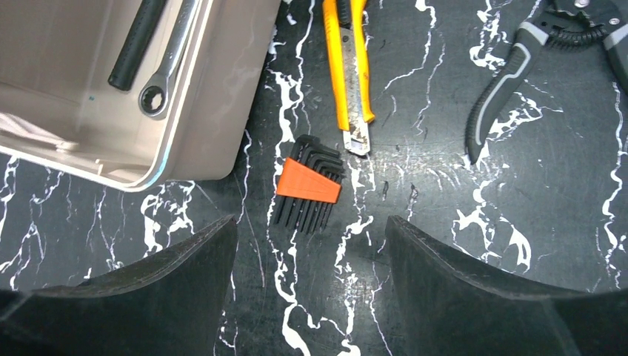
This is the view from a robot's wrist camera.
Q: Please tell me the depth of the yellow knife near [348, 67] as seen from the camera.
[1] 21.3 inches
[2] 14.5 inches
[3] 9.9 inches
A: [3]
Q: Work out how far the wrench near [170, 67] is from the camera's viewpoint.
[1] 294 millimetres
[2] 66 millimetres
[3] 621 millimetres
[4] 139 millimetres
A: [1]
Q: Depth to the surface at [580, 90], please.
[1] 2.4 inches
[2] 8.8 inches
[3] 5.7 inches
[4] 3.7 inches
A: [2]
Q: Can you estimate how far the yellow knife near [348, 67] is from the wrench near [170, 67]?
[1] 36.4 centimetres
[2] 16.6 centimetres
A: [2]
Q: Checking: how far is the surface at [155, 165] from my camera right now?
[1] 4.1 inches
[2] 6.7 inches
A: [2]
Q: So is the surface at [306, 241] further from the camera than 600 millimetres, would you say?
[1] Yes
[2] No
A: [2]
